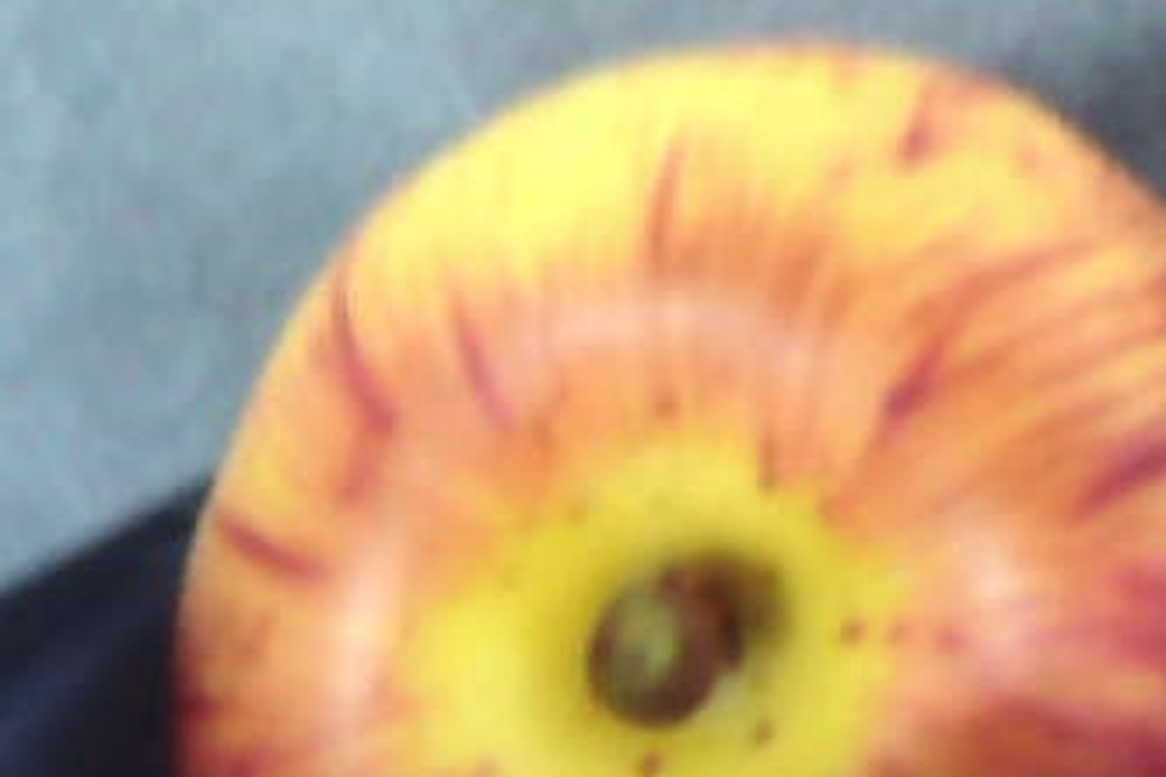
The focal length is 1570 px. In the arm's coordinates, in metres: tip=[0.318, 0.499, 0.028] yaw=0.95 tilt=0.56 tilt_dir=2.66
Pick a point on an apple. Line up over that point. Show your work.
Apple: at (768, 488)
Going straight down, the gripper lands at: (782, 506)
Offset right in the picture ~ 0.003 m
Offset up in the picture ~ 0.001 m
Picture right, in the arm's axes = (cos(yaw), sin(yaw)) = (cos(0.95), sin(0.95)) = (0.582, 0.813)
Picture up, in the arm's axes = (-sin(yaw), cos(yaw)) = (-0.813, 0.582)
Move = offset right * picture right + offset up * picture up = 0.003 * (0.582, 0.813) + 0.001 * (-0.813, 0.582) = (0.001, 0.003) m
New position = tip + move = (0.318, 0.499) + (0.001, 0.003) = (0.319, 0.502) m
Length of the move = sqrt(0.001**2 + 0.003**2) = 0.003 m
Lined up to begin with (within 0.02 m)? 0.003 < 0.02, so yes
